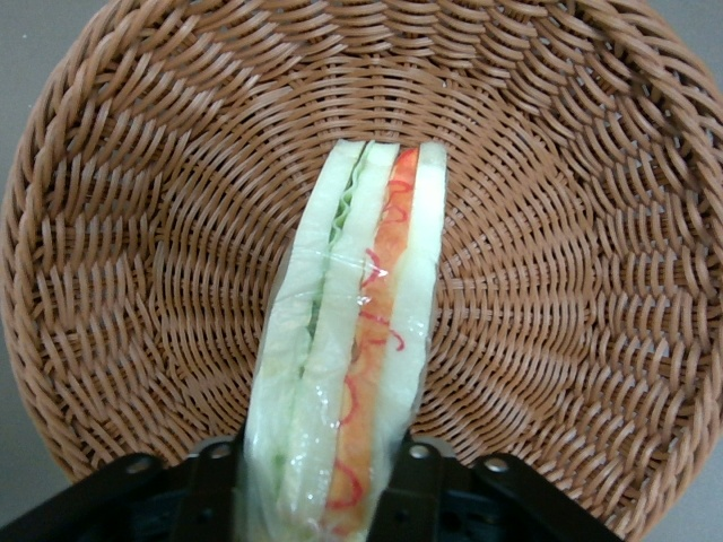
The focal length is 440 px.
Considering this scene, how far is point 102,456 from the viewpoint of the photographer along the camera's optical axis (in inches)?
7.51

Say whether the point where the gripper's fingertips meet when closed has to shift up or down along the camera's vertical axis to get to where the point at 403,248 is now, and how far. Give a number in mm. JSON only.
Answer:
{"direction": "up", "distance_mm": 62}

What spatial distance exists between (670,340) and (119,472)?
0.203m

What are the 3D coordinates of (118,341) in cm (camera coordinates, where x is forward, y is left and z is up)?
(20.5, 11.6, -3.0)

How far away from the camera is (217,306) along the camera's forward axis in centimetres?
21.4

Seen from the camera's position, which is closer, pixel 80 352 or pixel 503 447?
pixel 80 352

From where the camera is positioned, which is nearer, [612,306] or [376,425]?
[376,425]

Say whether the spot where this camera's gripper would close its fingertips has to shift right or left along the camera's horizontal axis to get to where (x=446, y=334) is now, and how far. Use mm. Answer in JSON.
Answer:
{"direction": "right", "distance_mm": 52}

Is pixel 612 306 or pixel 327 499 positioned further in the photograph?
pixel 612 306

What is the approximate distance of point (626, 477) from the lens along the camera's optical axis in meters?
0.185

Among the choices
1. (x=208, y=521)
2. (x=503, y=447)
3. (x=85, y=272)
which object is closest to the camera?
(x=208, y=521)

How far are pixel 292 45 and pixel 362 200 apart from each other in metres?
0.078

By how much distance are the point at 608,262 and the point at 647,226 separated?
2.5cm

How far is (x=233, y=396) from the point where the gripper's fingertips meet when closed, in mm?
81

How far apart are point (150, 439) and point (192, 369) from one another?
36 mm

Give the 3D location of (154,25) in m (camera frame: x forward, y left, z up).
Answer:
(0.158, 0.076, 0.091)

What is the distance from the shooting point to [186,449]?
0.712 feet

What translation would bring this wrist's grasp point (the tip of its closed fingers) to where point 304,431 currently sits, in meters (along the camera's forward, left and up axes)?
(-0.042, 0.005, 0.009)

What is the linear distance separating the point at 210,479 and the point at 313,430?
0.095 ft

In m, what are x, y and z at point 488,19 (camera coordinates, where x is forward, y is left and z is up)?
(0.167, -0.047, 0.099)

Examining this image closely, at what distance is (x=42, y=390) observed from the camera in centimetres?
17.8

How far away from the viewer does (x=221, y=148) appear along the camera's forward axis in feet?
0.660

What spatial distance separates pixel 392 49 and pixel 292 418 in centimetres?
15.8

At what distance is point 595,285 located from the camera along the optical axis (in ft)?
0.682

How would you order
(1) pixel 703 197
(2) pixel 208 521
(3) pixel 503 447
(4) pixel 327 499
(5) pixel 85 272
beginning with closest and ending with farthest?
(2) pixel 208 521
(4) pixel 327 499
(1) pixel 703 197
(5) pixel 85 272
(3) pixel 503 447

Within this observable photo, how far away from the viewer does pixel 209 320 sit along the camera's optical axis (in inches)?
8.49

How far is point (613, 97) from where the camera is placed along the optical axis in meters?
0.166
